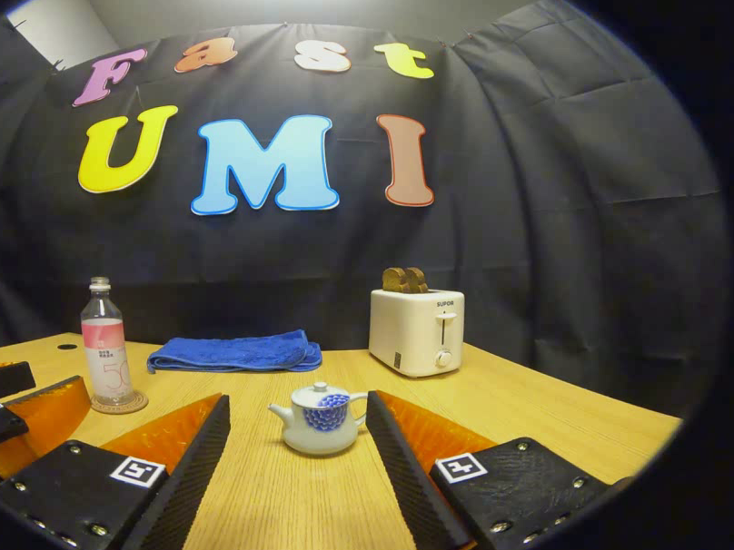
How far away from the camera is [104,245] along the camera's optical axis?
0.503 m

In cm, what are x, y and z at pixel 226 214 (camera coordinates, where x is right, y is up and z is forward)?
(-32.0, 16.2, 60.1)

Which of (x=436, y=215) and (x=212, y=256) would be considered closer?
(x=212, y=256)

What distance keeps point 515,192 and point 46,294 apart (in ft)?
4.707

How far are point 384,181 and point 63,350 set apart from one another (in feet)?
3.138

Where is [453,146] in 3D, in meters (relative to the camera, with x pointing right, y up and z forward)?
(0.289, 0.434, 0.785)

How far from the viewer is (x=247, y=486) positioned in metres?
0.180

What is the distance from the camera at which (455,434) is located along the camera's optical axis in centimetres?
10.2

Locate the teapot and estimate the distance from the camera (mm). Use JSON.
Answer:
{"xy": [319, 417], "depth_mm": 240}

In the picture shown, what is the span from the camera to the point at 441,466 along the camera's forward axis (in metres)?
0.072

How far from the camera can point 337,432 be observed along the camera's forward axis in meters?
0.246

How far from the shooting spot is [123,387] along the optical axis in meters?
0.254

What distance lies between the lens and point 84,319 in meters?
0.225

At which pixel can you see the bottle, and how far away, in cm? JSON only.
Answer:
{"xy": [105, 351], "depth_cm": 23.6}

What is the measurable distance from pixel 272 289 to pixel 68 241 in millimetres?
596

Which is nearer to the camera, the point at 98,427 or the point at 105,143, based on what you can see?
the point at 98,427

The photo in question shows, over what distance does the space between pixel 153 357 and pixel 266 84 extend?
868mm

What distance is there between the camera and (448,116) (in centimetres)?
79.1

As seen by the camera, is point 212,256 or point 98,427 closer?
point 98,427
